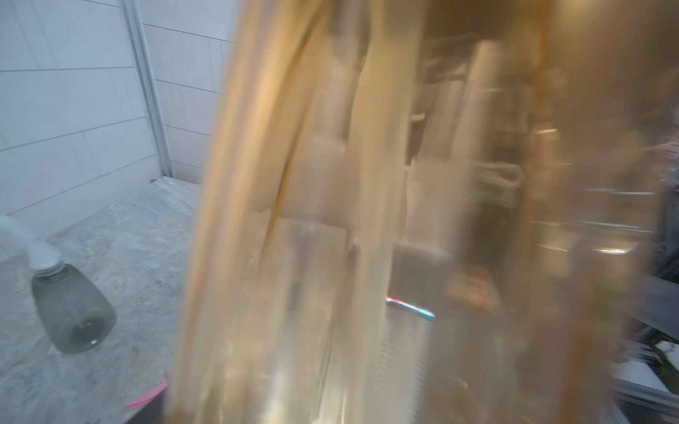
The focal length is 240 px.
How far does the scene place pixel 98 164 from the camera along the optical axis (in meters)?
0.658

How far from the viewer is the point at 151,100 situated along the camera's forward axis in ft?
2.432

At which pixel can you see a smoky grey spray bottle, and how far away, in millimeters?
(73, 308), 438 millimeters

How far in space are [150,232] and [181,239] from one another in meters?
0.083

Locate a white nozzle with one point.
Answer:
[36,249]

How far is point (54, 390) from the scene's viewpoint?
0.346m

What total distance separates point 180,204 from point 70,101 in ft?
1.040

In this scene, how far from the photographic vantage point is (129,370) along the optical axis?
38.2 centimetres

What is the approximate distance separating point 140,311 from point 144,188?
45.6 centimetres

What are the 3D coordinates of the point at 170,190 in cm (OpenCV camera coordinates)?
(-51.9, -9.8, 77.4)

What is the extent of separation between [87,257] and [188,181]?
1.371 ft

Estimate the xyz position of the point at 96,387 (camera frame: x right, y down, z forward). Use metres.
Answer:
(-0.354, 0.235, 0.358)

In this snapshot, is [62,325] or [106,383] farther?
[62,325]

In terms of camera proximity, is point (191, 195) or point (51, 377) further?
point (191, 195)

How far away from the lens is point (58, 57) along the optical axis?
1.718ft

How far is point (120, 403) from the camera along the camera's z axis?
0.350 meters

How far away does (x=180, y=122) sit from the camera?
30.42 inches

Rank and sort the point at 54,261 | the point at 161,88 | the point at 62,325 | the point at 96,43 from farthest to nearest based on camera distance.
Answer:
the point at 161,88
the point at 96,43
the point at 62,325
the point at 54,261

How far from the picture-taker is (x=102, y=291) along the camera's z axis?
1.559 feet
